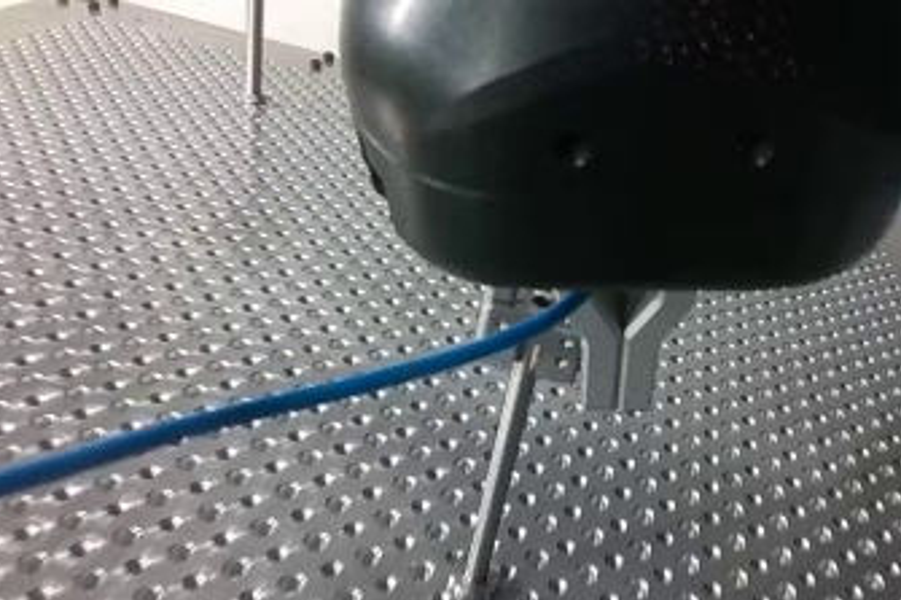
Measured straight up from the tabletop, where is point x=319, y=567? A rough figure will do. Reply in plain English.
Measured up from the tabletop, point x=319, y=567 is at 0 mm.

